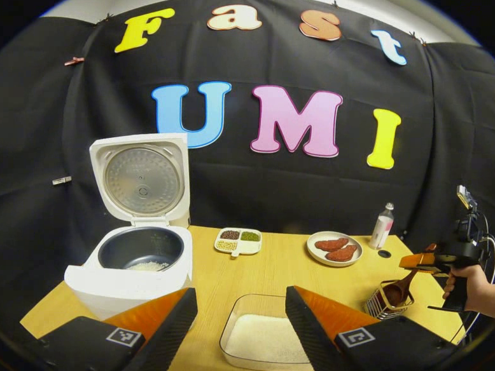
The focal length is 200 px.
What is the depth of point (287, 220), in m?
0.85
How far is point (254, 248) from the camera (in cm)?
65.7
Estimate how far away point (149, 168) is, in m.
0.44
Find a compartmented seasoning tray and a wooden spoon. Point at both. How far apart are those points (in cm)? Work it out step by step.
Compartmented seasoning tray: pixel (238, 240), depth ≈ 70.4 cm
Wooden spoon: pixel (397, 290), depth ≈ 29.6 cm
Gap in the image plane ≈ 35.1 cm
Depth gap = 70.4 − 29.6 = 40.8 cm
Straight-line distance = √(gap in the image plane² + depth gap²) = √(35.1² + 40.8²) = 53.8 cm
